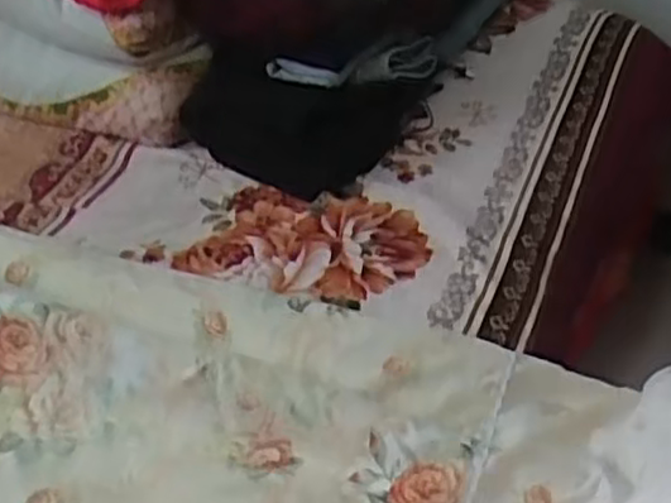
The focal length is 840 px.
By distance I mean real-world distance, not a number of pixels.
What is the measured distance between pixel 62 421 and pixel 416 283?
14.04 inches

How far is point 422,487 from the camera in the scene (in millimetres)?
694

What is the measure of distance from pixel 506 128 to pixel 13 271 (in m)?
0.597

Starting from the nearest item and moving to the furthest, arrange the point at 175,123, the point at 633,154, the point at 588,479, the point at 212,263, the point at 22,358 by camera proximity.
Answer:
the point at 588,479, the point at 22,358, the point at 212,263, the point at 175,123, the point at 633,154

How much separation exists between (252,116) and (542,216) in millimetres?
371

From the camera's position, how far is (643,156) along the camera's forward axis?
52.95 inches

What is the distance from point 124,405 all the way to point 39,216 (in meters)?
0.296

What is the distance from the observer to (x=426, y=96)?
1082 millimetres

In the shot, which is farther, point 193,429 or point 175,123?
point 175,123

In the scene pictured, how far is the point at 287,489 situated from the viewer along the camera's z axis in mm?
711

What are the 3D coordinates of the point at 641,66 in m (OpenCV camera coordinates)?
(0.464, -0.281, 1.206)

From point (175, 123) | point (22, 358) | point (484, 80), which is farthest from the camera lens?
point (484, 80)

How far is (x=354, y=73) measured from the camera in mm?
1009

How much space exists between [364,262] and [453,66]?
1.217 ft

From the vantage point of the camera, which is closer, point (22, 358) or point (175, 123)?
point (22, 358)

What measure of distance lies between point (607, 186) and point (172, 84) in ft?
2.480

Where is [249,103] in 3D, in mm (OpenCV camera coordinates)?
(-100, -180, 1017)

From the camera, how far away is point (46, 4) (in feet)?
3.178

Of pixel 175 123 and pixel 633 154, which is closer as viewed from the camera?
pixel 175 123

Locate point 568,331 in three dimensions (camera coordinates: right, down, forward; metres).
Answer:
(0.430, 0.148, 1.508)

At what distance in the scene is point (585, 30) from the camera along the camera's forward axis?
1188mm

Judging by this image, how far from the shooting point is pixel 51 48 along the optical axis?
1.008 meters

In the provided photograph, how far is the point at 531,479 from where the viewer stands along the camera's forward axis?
2.238 feet
